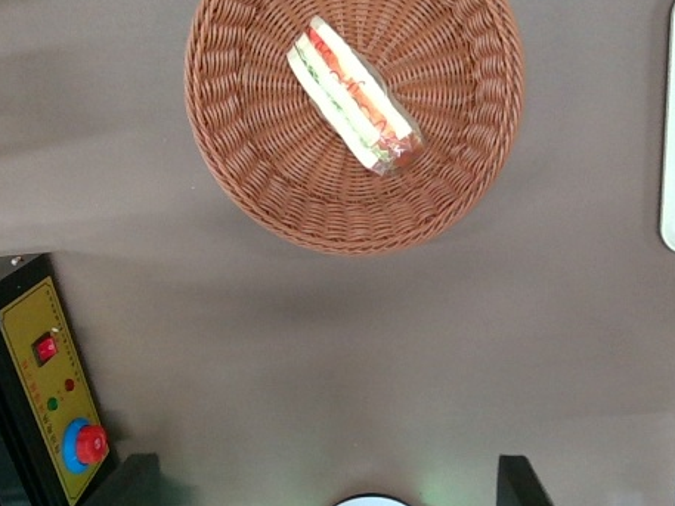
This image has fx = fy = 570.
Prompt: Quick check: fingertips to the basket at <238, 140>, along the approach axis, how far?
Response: Still 40.1 cm.

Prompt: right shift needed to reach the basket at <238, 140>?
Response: no

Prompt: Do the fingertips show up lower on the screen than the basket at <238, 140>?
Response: Yes.

